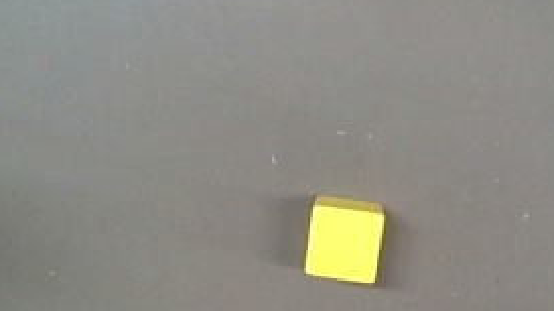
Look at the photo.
Distance of the yellow block located at (343, 242) from the lens? No need to be exact. Write numbers in words.
=> Five hundred thirty-three millimetres
Not the length, the width: how wide is the yellow block located at (343, 242)? No need to be exact. Write numbers in words.
=> Fifty-one millimetres
